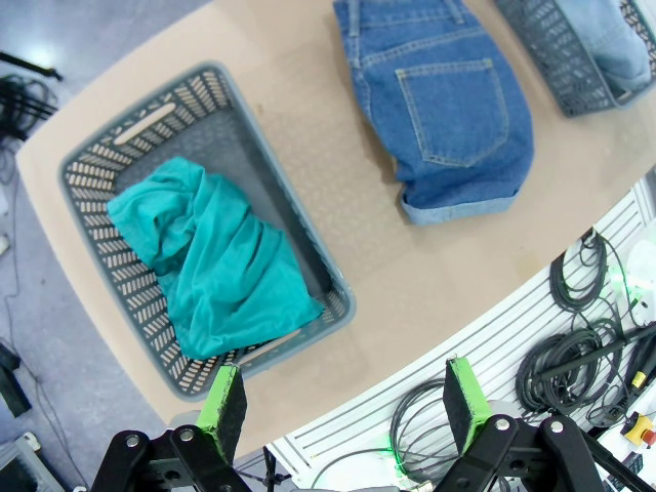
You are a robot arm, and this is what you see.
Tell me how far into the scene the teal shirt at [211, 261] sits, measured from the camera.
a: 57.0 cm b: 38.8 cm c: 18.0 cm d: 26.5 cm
b
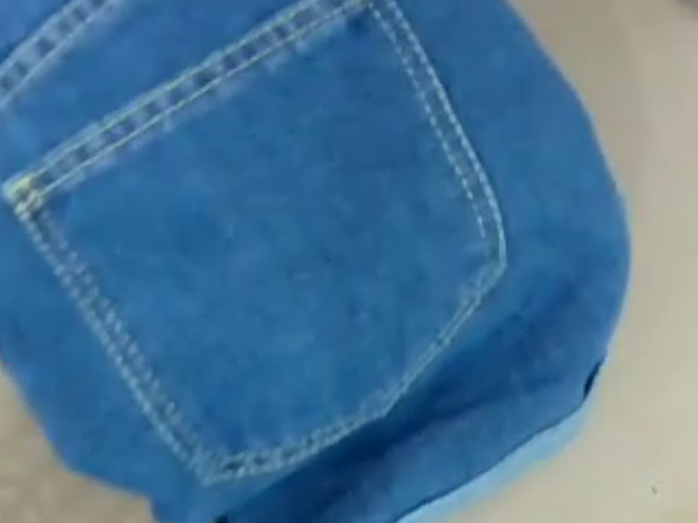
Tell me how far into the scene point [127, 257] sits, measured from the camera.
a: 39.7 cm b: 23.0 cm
b
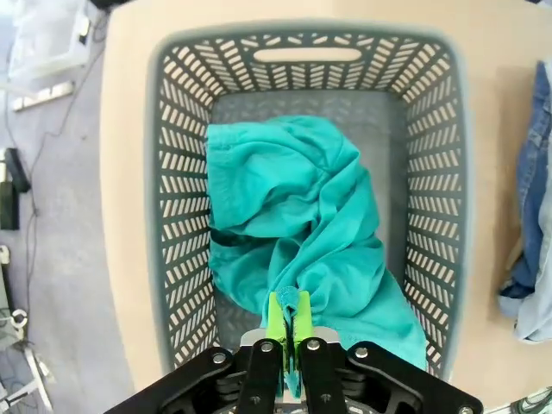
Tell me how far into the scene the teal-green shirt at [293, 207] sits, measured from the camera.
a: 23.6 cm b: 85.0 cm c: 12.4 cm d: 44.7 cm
a
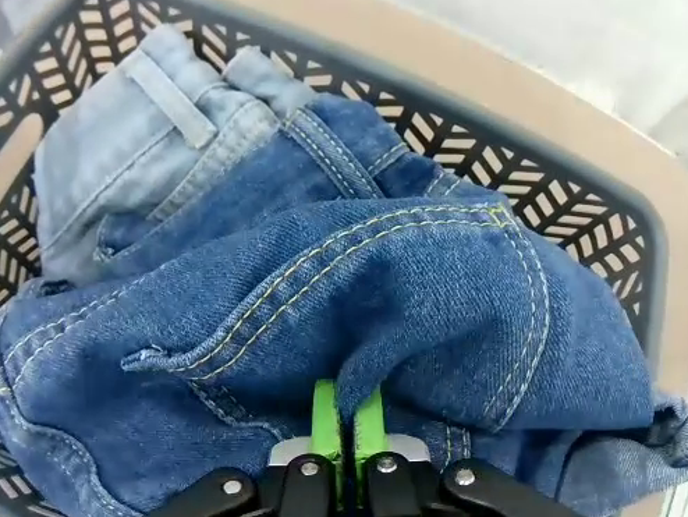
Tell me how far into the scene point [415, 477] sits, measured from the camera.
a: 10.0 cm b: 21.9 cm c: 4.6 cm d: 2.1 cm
a
